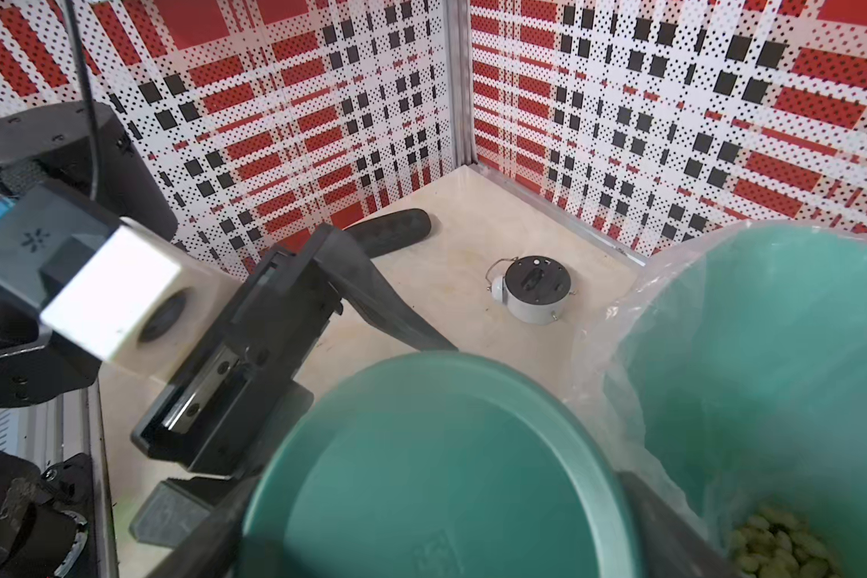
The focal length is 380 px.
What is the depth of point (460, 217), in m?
0.708
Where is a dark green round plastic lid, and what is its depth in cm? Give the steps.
Position in the image: (433, 489)
Edges: (255, 495), (624, 495)
Apparent size = 624 - 255 = 369 px
Physical size ≈ 7.8 cm
Depth = focal length * physical size / apparent size = 380 * 7.8 / 369 = 8.0 cm
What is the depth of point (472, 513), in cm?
8.1
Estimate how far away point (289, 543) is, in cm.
7.9
